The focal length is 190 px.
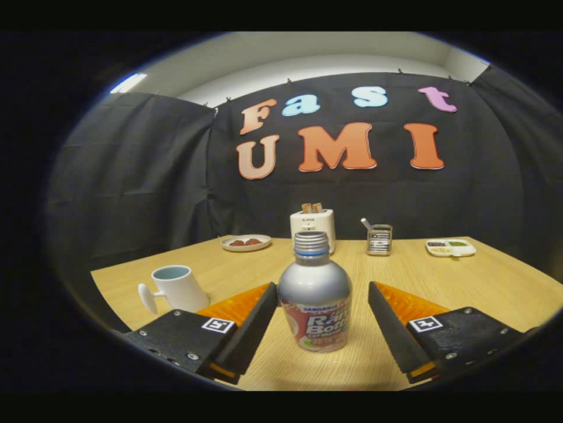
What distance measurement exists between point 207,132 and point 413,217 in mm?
1220

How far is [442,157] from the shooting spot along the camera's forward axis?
22.07 inches

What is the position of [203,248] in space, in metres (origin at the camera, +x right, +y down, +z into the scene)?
(-0.330, 0.169, 0.738)

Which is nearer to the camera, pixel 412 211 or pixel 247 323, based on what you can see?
pixel 247 323

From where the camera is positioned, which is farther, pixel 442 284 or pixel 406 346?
pixel 442 284

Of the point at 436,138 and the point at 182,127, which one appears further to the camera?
the point at 182,127

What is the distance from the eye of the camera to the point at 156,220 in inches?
30.59

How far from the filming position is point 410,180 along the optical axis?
2.107ft

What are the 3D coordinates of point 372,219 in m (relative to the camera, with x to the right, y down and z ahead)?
(0.376, 0.036, 0.733)

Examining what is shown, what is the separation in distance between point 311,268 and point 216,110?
129.3cm

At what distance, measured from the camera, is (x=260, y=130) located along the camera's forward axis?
3.029ft

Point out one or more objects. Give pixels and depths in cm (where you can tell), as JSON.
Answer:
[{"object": "white toaster", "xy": [312, 226]}, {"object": "wooden table", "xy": [482, 282]}, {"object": "glass holder", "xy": [379, 239]}, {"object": "white cup", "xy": [179, 288], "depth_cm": 23.4}, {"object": "silver bottle", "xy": [314, 291], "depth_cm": 12.9}, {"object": "small divided dish", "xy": [451, 248]}]

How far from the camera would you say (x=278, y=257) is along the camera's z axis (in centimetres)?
54.6

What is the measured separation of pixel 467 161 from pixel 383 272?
2.354 ft

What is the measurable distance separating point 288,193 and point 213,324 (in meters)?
0.837

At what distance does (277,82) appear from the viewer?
88.8 cm

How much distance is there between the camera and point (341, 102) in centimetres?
72.5

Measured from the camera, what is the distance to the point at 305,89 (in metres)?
0.791
